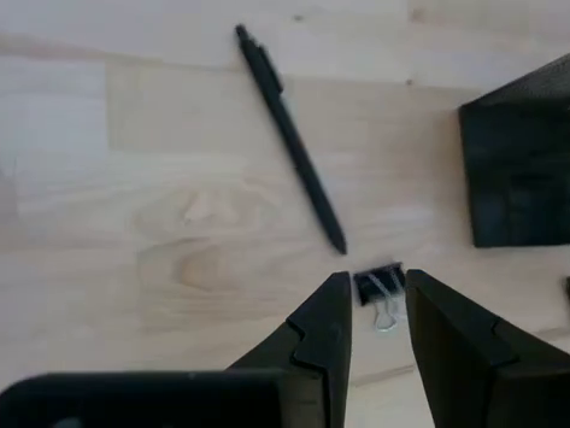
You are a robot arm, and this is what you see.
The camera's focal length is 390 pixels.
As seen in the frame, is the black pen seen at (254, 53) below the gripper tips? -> No.
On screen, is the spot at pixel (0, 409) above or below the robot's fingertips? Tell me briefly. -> The spot at pixel (0, 409) appears below the robot's fingertips in the image.
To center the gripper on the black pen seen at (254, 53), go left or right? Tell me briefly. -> Left for the black pen.
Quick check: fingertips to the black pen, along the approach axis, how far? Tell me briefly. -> 149 mm from the fingertips.
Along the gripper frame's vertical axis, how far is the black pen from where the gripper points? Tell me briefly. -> Just 66 mm up.
